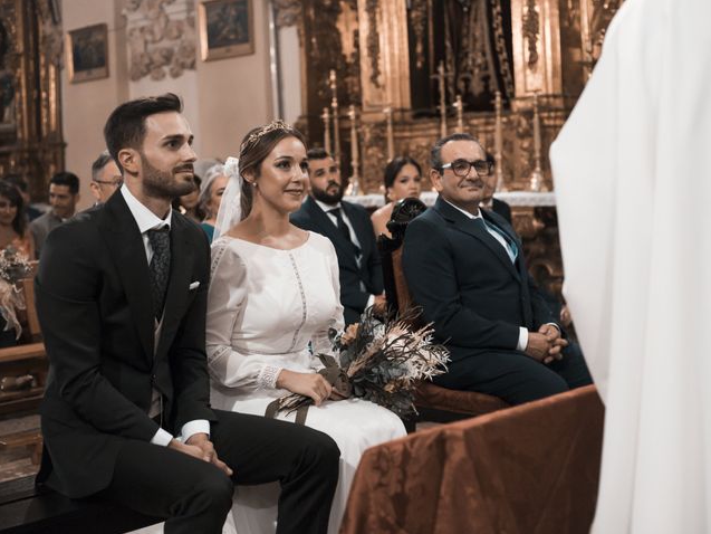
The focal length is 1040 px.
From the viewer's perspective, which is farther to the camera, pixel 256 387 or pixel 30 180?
pixel 30 180

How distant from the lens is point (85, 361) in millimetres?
3002

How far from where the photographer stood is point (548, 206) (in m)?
9.63

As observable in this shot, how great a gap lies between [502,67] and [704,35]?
9635 millimetres

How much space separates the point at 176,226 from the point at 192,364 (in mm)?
447

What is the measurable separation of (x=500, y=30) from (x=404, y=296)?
7.00 metres

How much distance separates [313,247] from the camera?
393 centimetres

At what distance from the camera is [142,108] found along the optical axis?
3.27m

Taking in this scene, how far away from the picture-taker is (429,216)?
4516mm

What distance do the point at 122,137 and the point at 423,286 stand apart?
1575 mm

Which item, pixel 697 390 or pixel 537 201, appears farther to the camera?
pixel 537 201

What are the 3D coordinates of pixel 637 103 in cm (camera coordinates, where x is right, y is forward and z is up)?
(43, 158, 25)

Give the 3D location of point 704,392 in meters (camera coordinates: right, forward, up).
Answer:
(0.50, 1.49, -0.18)

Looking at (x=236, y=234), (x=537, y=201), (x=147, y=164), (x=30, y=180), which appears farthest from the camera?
(x=30, y=180)

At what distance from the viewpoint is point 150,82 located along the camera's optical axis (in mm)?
14311

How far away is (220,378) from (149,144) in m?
0.89

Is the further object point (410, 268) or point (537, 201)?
point (537, 201)

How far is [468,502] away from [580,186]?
645mm

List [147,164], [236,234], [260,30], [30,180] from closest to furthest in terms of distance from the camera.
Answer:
[147,164] → [236,234] → [260,30] → [30,180]

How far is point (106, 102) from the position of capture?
47.8 ft

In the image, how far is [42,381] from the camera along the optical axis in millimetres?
6093

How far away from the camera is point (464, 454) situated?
190 cm

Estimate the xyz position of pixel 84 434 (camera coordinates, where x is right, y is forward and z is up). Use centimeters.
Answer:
(-79, 305, -49)
